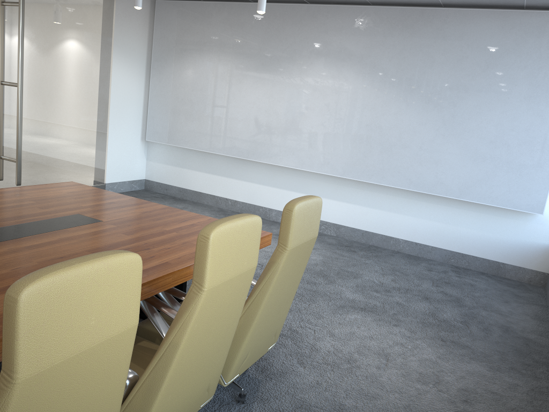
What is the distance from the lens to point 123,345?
1.53 meters

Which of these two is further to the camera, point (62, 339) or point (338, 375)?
point (338, 375)

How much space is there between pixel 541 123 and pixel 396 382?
4152 millimetres

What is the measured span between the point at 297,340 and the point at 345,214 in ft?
12.3

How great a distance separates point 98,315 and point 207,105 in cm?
709

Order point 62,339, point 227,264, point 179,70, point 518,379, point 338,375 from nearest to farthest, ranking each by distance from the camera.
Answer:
point 62,339 < point 227,264 < point 338,375 < point 518,379 < point 179,70

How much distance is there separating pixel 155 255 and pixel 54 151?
522 centimetres

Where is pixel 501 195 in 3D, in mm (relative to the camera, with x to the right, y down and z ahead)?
(2988, -138, 6272)

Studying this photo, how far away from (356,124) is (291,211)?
15.6 feet

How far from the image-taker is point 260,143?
7785mm

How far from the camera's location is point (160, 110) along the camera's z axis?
862 centimetres

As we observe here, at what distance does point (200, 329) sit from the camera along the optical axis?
203 centimetres

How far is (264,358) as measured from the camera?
3.66 meters

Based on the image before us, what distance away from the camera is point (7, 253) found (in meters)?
2.69

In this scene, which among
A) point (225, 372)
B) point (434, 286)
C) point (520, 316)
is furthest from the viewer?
point (434, 286)

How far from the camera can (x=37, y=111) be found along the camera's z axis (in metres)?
6.93

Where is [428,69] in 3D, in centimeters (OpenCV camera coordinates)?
(209, -186, 648)

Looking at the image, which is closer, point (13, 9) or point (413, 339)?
point (413, 339)

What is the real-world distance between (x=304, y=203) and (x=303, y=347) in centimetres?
171

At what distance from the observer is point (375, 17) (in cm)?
671

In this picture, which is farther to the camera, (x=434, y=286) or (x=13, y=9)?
(x=13, y=9)

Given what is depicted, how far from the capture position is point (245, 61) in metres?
7.72

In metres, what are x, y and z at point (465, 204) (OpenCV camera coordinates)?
(2.68, -0.03, 6.69)
